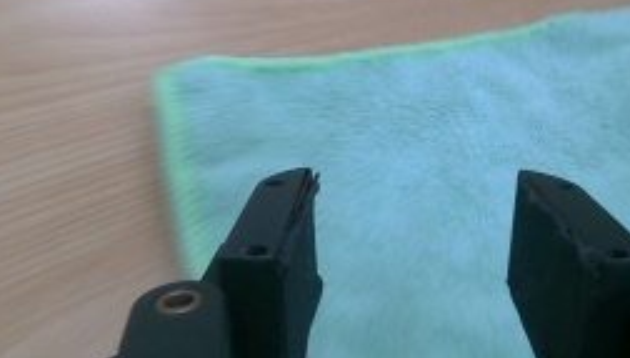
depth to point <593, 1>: 25.3 centimetres
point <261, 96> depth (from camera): 19.3 centimetres
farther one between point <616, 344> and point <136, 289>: Point <136, 289>
